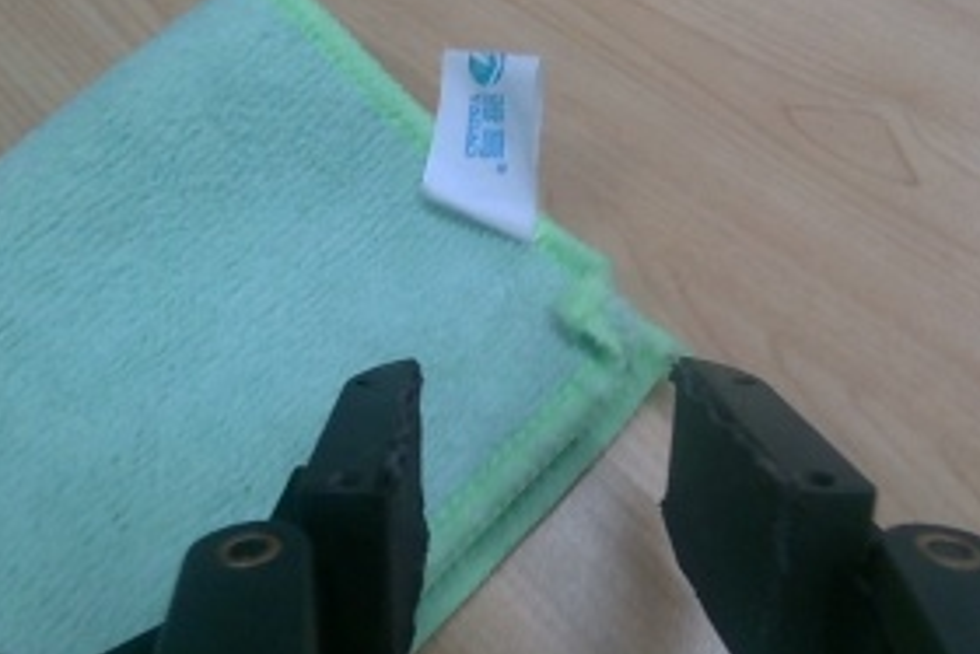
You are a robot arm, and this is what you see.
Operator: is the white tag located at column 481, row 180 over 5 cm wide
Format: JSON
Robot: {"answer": false}
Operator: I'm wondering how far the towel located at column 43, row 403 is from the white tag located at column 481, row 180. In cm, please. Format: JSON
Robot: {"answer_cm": 8.7}
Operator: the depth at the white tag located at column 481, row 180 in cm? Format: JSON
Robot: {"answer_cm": 14.4}
